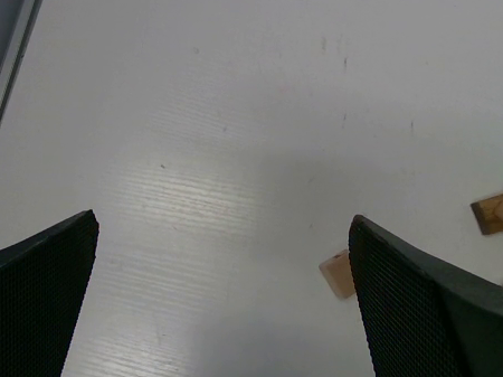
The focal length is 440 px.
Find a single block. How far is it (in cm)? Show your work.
Location: (337, 273)
Edges: (332, 257), (352, 293)
Span in pixels = √((352 − 332)² + (293 − 257)²) = 41 px
Actual span ≈ 3.3 cm
Depth = focal length × actual span ÷ span in pixels = 440 × 3.3 ÷ 41 = 35.4 cm
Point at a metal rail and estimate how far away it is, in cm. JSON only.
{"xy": [5, 86], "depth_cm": 41.2}
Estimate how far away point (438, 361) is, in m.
0.08
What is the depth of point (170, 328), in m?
0.36
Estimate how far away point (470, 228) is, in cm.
39.0
